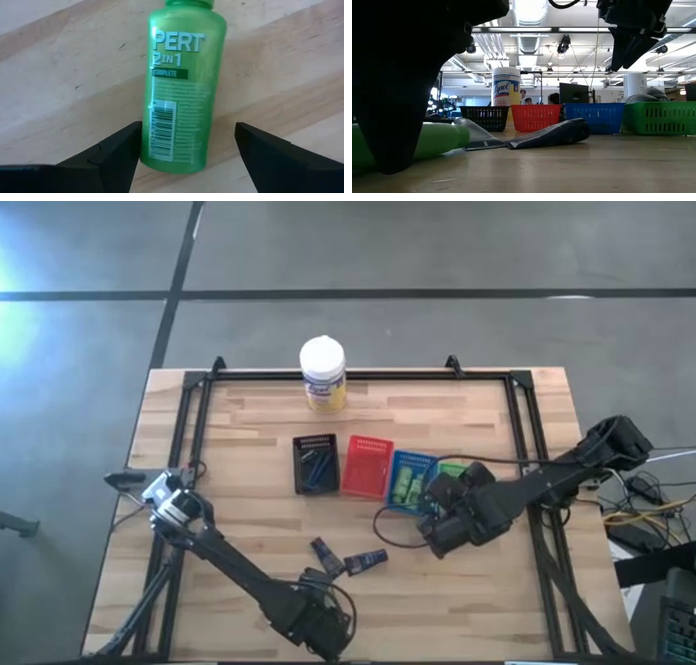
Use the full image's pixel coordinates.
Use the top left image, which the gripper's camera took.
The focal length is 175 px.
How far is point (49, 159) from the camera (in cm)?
10.9
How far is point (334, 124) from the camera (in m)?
0.121
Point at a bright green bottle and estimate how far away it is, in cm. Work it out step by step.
Position in the image: (182, 91)
Edges: (146, 83), (216, 88)
Size in the image = √((216 − 146)² + (88 − 83)²) = 70 px
Physical size ≈ 3.3 cm
Depth = focal length × physical size ÷ size in the image = 175 × 3.3 ÷ 70 = 8.2 cm
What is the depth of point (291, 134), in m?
0.121
